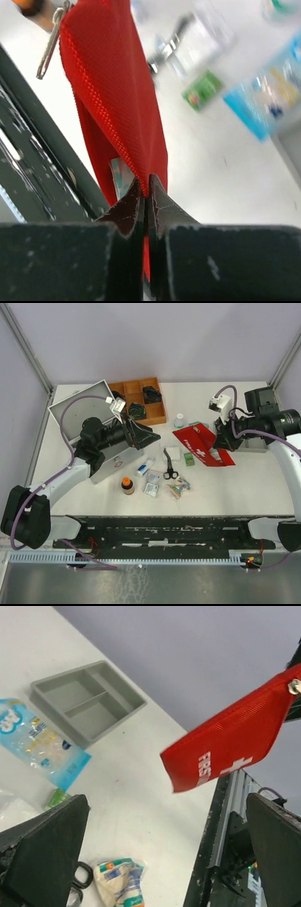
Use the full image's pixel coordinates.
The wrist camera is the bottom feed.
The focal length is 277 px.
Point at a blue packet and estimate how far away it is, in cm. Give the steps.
Location: (34, 743)
Endpoints: (16, 756), (43, 722)
Span in the image = √((43 - 16)² + (756 - 722)²) = 43 px
Actual span ≈ 7.0 cm
Distance from the camera = focal length × actual span / span in the image = 277 × 7.0 / 43 = 45.1 cm
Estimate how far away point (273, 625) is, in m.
0.630
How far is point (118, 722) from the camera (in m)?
0.547
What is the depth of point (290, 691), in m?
0.205
